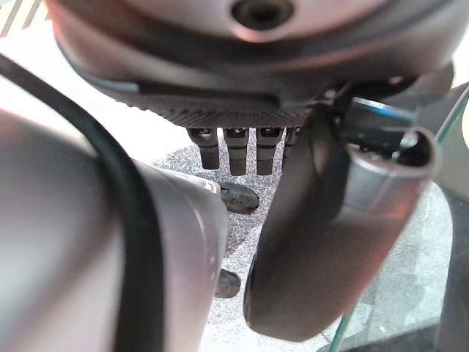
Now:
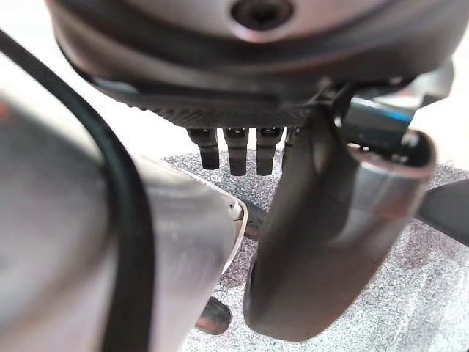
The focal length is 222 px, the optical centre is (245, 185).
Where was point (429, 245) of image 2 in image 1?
hidden
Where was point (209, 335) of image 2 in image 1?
[226, 299]
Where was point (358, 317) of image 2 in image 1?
hidden
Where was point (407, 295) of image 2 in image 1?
hidden
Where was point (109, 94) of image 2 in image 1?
on the gripper
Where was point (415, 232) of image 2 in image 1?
hidden
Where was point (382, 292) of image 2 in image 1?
hidden
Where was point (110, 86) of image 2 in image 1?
on the gripper
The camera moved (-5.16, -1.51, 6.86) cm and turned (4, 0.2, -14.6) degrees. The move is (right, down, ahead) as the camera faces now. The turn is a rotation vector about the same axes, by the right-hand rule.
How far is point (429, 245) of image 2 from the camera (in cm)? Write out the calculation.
Match in image 1: hidden, so can't triangulate
Depth ≈ 53.8 cm
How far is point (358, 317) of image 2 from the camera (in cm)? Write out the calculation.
Match in image 1: hidden, so can't triangulate
Depth ≈ 52.1 cm
